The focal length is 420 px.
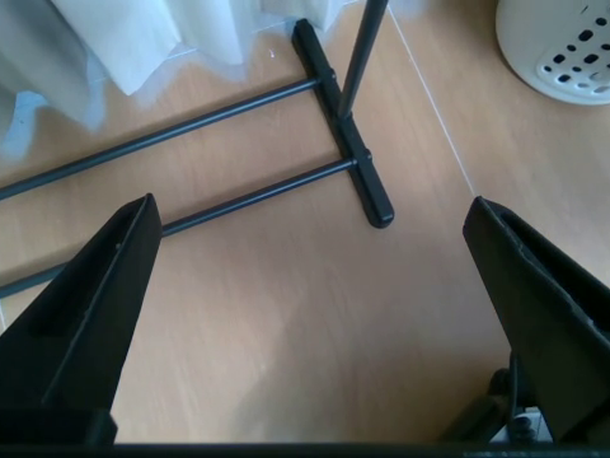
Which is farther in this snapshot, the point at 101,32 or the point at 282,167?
the point at 282,167

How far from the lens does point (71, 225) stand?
702 millimetres

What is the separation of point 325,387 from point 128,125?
0.575 m

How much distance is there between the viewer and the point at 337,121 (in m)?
0.736

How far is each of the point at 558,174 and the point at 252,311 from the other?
0.595 m

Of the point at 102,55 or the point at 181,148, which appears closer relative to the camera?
the point at 102,55

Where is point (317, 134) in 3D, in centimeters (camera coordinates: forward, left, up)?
(75.5, -2.1, 17.2)

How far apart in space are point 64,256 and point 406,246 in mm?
590

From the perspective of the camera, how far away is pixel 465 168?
0.756 metres

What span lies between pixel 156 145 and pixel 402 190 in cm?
44.8

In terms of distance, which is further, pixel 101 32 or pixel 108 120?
pixel 108 120

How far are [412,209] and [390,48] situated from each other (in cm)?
31.7

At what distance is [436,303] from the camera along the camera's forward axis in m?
0.705

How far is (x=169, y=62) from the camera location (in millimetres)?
768

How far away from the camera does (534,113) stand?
78.3 centimetres

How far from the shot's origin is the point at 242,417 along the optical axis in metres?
0.654

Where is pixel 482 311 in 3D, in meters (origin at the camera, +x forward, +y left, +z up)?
(0.705, -0.296, -0.137)

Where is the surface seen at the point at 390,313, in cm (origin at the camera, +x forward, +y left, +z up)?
(69.9, -14.3, -14.1)

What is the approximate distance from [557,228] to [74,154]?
86.7 cm

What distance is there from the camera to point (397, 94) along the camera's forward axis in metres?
0.780

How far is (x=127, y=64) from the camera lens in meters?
0.654
